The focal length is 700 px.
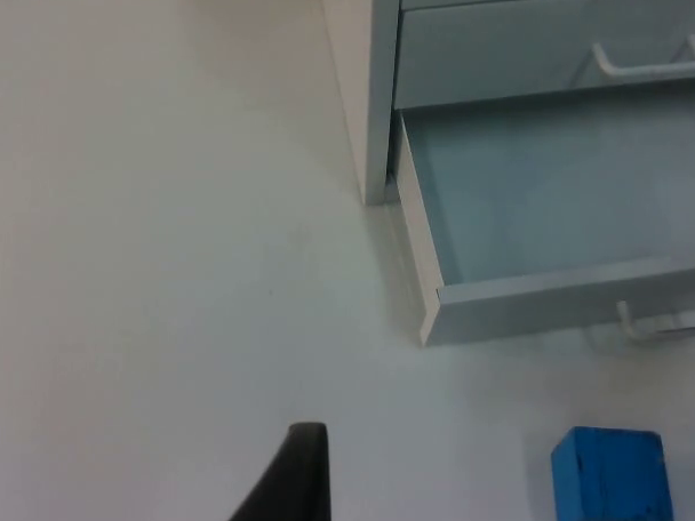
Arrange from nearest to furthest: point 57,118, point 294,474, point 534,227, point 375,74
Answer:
1. point 294,474
2. point 375,74
3. point 534,227
4. point 57,118

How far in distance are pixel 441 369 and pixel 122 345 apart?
0.21 metres

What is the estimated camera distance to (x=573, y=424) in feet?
1.46

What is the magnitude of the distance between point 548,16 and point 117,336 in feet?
1.11

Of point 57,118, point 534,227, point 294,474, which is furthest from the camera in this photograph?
point 57,118

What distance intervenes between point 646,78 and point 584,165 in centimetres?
9.4

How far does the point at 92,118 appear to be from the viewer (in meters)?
0.59

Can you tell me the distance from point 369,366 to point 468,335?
68 millimetres

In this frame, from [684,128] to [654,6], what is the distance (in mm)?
161

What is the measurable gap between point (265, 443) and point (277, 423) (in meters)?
0.01

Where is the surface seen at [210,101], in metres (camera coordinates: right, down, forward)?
(-0.116, -0.135, 0.598)

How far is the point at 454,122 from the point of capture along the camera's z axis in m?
0.54

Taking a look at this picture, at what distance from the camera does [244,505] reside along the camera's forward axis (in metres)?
0.09

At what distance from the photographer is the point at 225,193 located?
54.4 cm

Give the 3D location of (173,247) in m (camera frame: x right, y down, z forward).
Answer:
(-0.128, -0.010, 0.516)

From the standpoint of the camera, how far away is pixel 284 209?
1.758 ft

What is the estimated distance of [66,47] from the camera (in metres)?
0.63

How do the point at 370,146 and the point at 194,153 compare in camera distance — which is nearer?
the point at 370,146

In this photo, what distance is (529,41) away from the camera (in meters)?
0.42

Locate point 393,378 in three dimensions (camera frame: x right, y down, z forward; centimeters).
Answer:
(3.1, 7.8, 46.1)

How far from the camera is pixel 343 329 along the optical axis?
1.576 ft

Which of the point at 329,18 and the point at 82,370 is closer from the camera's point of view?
the point at 82,370

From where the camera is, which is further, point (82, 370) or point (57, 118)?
point (57, 118)
